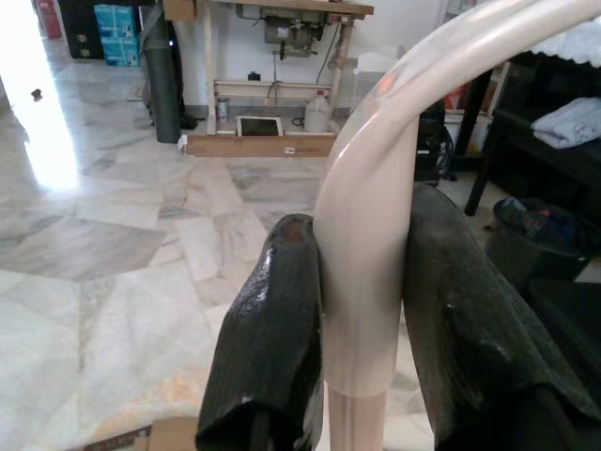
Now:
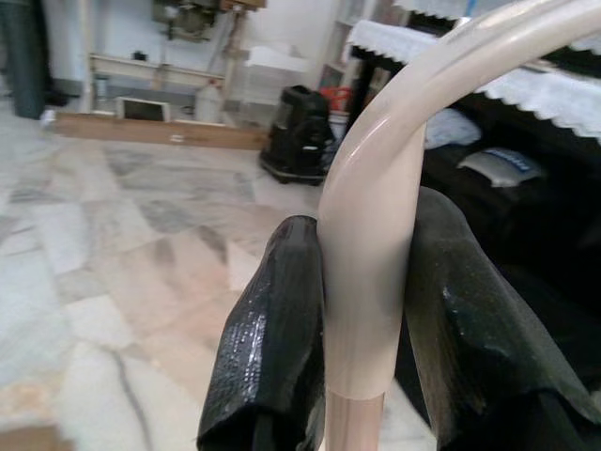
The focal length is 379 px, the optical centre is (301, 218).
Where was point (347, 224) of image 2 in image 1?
moved
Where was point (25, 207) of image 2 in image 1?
[170, 221]
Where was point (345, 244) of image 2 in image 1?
moved
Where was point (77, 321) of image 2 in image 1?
[215, 325]
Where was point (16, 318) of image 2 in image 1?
[169, 319]
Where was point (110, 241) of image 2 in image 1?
[238, 252]
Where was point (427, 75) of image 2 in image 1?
on the gripper
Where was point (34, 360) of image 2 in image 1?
[184, 357]
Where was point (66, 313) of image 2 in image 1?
[206, 317]
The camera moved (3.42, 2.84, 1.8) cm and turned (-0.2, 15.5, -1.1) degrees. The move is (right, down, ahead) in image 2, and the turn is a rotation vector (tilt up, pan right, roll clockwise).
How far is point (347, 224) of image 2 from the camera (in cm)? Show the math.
In image 1: it moved, so can't triangulate
Depth by eye ≈ 7.6 cm
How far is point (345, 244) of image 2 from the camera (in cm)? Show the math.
In image 1: it moved, so can't triangulate
Depth by eye ≈ 7.8 cm
